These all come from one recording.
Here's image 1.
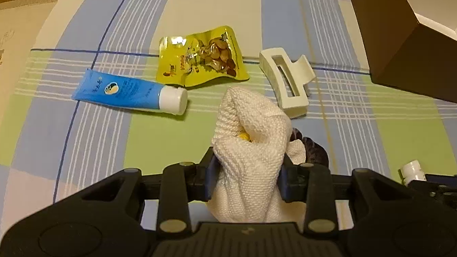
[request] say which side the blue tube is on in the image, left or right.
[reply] left
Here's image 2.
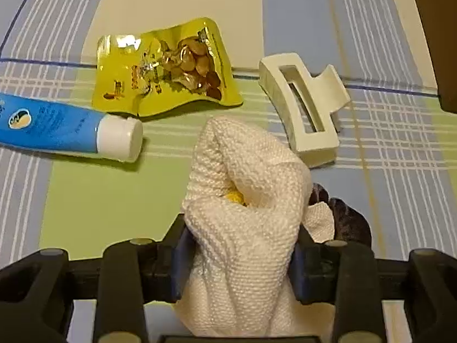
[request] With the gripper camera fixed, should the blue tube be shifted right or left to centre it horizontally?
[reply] right
